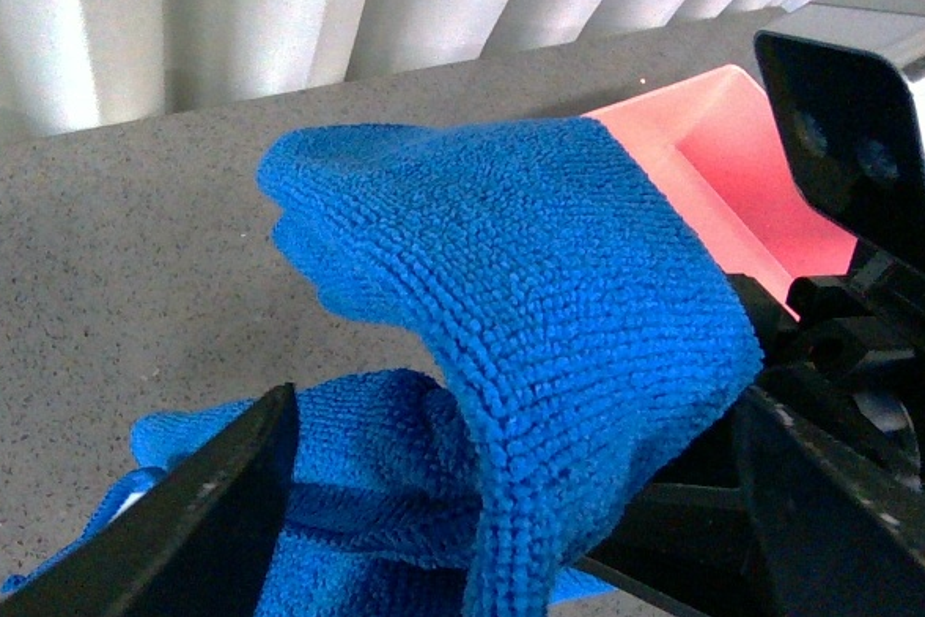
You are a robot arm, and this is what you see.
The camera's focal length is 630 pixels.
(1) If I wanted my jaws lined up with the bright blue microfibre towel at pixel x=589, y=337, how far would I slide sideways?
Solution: Should be 1.0 centimetres to the right.
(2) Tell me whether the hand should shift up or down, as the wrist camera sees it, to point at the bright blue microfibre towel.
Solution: Up, as the camera sees it.
